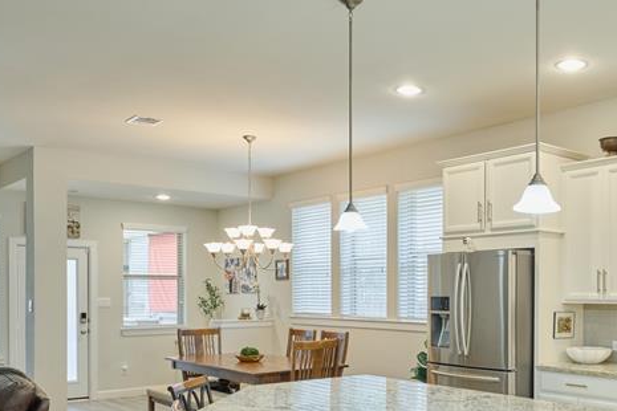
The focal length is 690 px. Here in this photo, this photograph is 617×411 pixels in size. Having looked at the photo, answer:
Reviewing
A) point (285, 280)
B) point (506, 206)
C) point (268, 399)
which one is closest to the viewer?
point (268, 399)

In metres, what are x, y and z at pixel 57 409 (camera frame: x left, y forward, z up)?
(2.51, 7.51, -2.11)

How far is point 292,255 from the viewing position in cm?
870

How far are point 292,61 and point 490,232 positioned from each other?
6.08 ft

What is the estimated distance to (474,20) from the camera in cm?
381

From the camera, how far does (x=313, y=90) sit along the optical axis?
526 cm

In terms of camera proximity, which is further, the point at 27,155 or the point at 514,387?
the point at 27,155

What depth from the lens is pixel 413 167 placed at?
6884 mm

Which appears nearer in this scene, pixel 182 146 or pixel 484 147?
pixel 484 147

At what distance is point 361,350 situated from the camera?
24.0 ft

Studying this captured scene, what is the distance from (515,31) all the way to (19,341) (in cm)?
728

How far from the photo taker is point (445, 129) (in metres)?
6.25

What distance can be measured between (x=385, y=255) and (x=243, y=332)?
2371mm

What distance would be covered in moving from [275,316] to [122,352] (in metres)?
2.21

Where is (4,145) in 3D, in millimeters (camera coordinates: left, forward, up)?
(2922, 7733, 543)

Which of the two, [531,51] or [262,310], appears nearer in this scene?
[531,51]

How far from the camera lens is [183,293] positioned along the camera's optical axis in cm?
1026

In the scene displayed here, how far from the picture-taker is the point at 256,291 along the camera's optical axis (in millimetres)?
9320

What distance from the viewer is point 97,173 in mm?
7960

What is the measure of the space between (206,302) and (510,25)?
6523mm

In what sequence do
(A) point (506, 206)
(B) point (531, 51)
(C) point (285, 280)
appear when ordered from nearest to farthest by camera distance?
(B) point (531, 51) → (A) point (506, 206) → (C) point (285, 280)

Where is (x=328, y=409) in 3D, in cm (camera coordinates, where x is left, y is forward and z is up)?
(-9, 305, -91)

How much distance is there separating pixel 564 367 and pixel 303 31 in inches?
106
